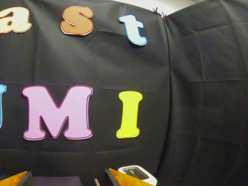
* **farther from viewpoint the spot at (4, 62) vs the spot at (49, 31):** the spot at (49, 31)
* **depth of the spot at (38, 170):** 59.0 centimeters
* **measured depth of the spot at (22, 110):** 59.4 centimeters
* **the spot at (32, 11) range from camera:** 66.1 centimeters
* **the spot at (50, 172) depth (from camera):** 61.5 centimeters
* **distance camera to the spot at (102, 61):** 80.6 centimeters
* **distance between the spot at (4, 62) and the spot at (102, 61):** 49.8 centimeters
